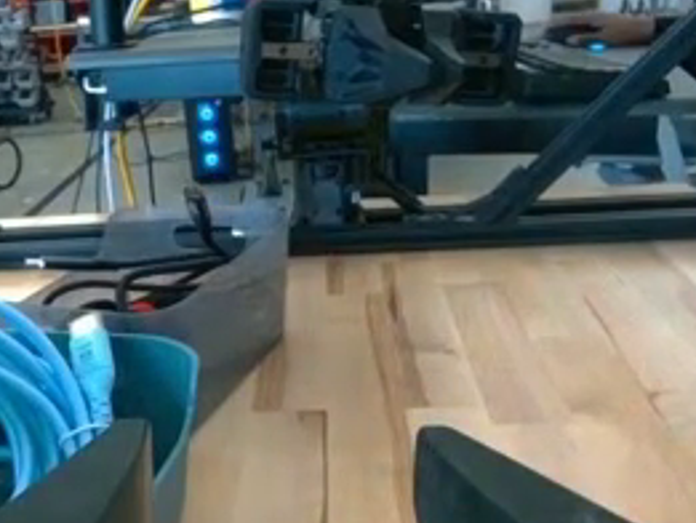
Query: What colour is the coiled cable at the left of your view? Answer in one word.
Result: Blue
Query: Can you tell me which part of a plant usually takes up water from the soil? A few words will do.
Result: The roots
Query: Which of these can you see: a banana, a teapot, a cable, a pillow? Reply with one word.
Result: Cable
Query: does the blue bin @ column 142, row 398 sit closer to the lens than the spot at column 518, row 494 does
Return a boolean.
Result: false
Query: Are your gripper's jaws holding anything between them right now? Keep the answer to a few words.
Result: No, nothing is held.
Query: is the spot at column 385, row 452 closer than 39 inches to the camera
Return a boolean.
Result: true
